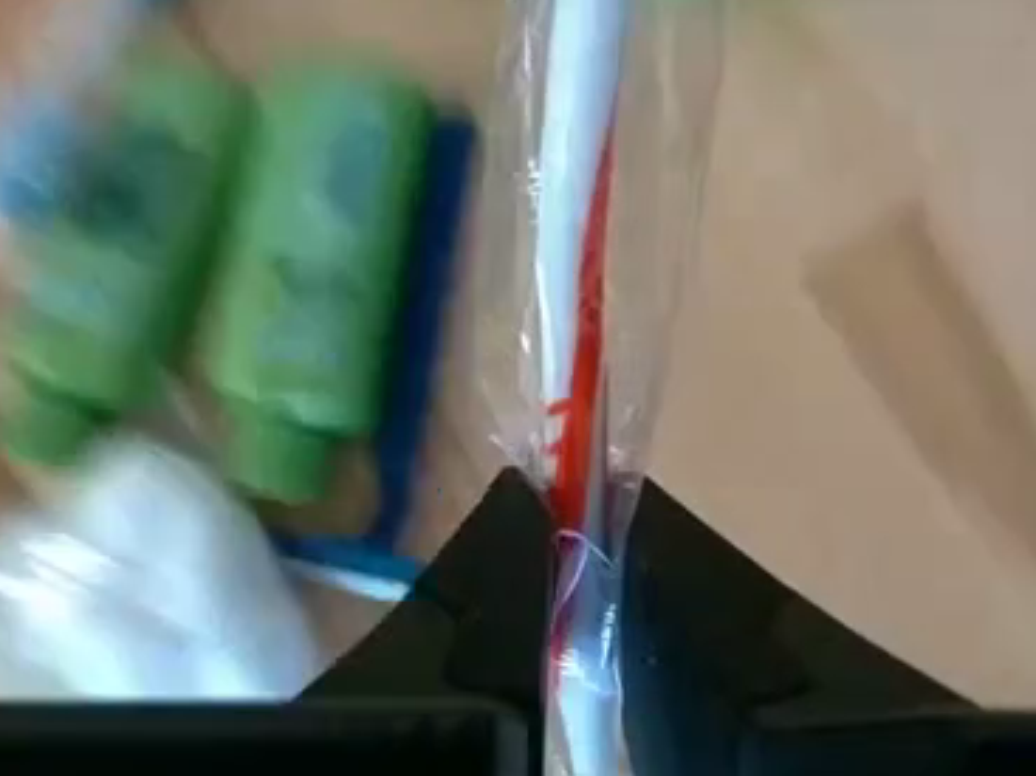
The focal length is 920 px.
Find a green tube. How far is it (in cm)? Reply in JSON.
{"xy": [328, 198], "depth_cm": 19.5}
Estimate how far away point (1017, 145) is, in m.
0.20
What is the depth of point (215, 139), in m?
0.20
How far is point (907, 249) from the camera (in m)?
0.20
